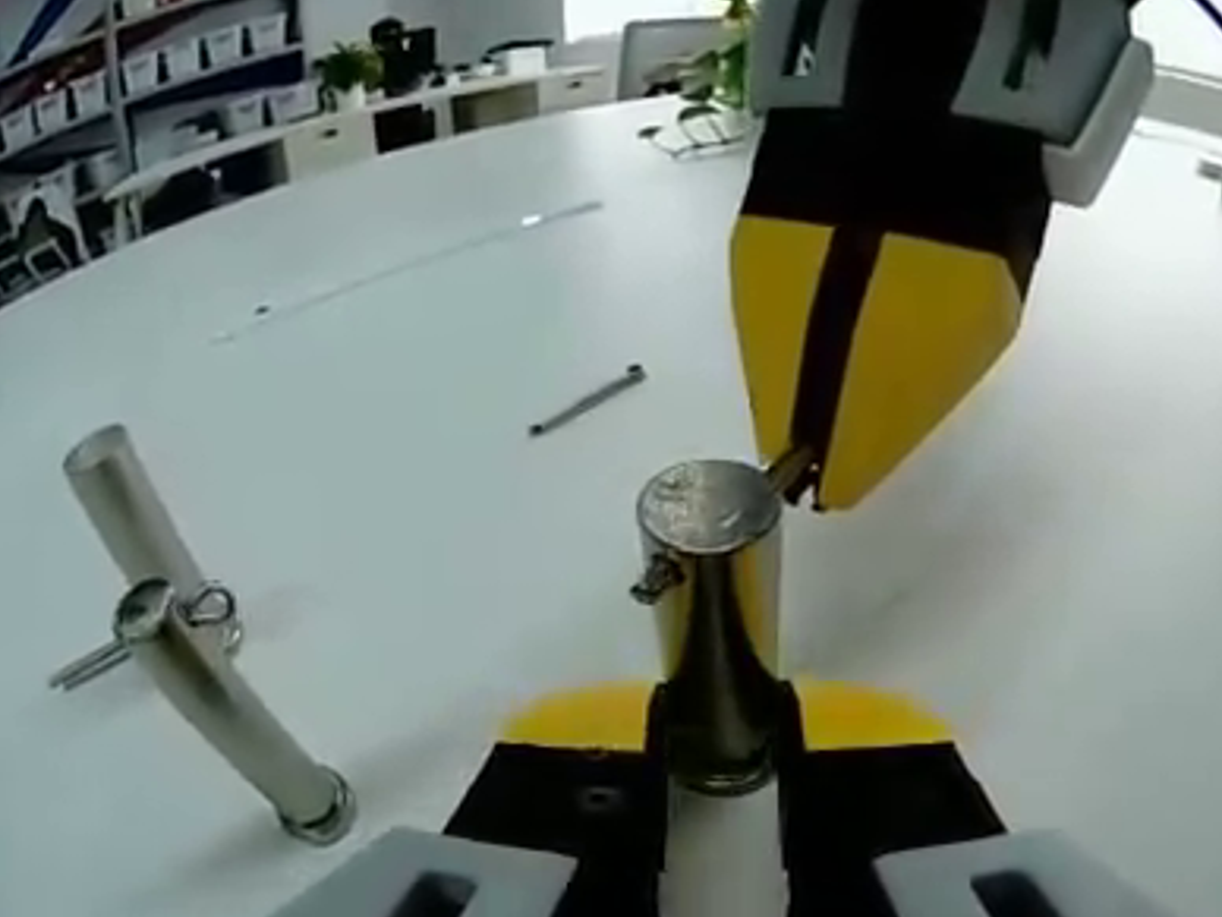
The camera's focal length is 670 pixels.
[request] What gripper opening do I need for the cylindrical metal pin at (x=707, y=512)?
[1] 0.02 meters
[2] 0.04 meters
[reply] [1]
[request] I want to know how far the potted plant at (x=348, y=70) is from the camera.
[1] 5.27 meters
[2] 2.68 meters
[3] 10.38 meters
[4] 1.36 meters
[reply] [2]
